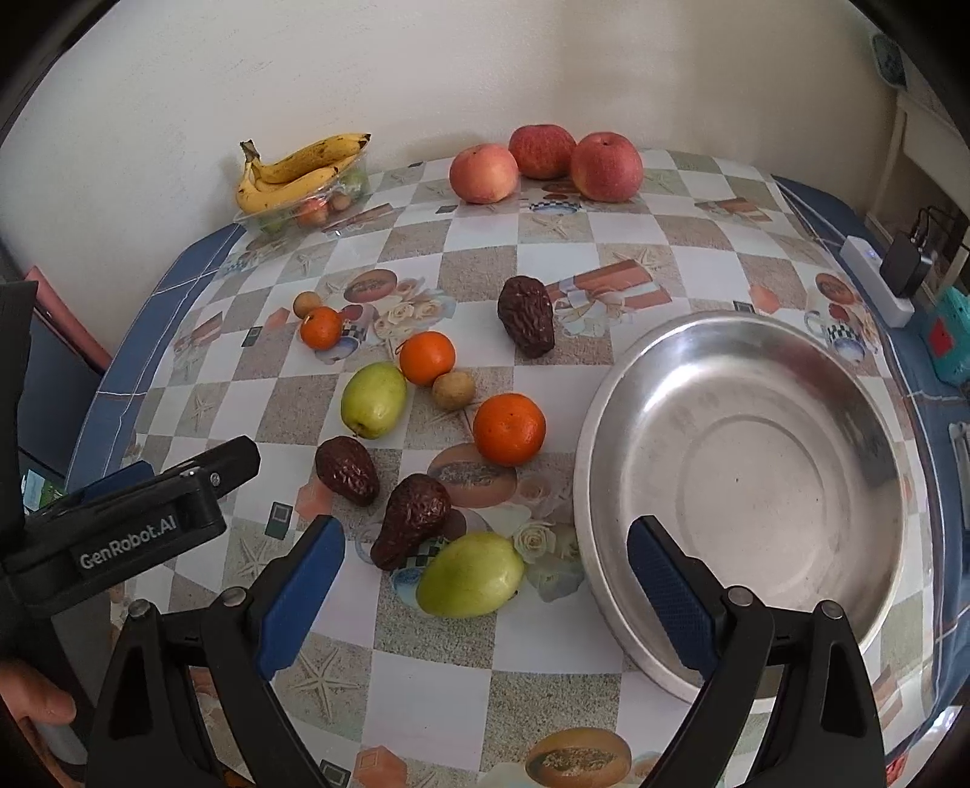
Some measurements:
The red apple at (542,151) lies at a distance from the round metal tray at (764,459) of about 37.3 centimeters.
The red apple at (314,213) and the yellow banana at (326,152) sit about 8.4 centimeters from each other.
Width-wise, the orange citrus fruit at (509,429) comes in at 3.9 centimeters.
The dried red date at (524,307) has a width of 3.5 centimeters.
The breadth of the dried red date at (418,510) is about 3.0 centimeters.
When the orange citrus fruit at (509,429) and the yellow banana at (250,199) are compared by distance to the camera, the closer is the orange citrus fruit.
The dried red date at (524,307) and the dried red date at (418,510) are 14.4 centimeters apart.
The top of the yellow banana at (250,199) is 9.8 centimeters above the table.
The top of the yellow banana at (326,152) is 9.9 centimeters above the table.
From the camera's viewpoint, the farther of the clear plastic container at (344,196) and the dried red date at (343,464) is the clear plastic container.
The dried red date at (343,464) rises 3.1 centimeters from the table.
